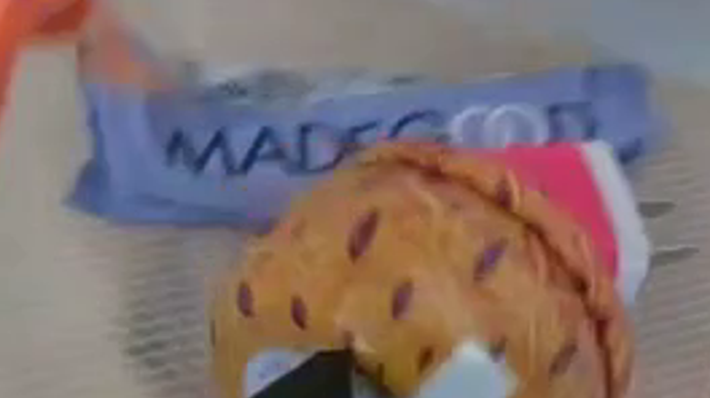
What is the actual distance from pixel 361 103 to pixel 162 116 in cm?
4.5

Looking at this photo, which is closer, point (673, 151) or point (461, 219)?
point (461, 219)

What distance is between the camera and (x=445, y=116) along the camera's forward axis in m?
0.206

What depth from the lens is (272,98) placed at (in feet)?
0.686

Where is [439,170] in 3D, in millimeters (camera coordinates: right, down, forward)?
(13, -4, 127)

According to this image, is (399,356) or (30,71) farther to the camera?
(30,71)

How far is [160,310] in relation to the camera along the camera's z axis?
0.177 m

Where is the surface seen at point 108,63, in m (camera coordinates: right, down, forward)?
(-0.057, -0.032, 0.214)

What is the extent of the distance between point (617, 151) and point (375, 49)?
67mm

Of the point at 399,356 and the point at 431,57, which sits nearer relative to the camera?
the point at 399,356

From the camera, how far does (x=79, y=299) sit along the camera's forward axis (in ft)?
0.582

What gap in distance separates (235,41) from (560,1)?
8.7 centimetres

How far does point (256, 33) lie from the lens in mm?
226

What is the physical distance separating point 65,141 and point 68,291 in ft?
0.129

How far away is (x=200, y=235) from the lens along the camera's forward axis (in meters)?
0.189

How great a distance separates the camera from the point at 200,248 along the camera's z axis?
18.7 centimetres

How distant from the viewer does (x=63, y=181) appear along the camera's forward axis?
0.639 ft

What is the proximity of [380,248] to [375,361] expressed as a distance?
1.5 centimetres

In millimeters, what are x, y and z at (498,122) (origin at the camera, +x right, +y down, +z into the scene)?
(35, -18, 206)

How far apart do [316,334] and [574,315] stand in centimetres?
3.5

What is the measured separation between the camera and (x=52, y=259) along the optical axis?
18.3 centimetres
